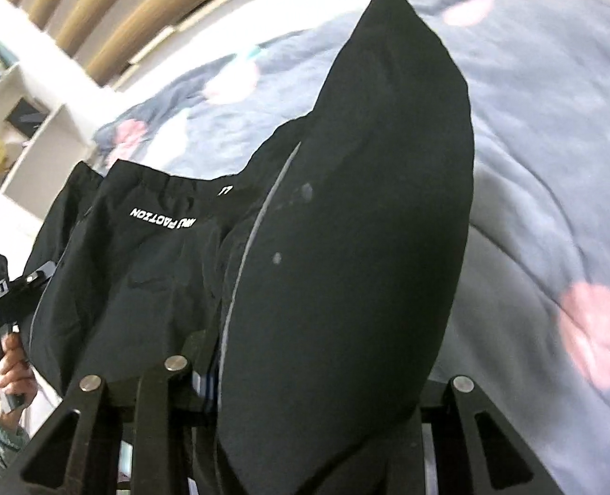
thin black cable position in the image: thin black cable not found
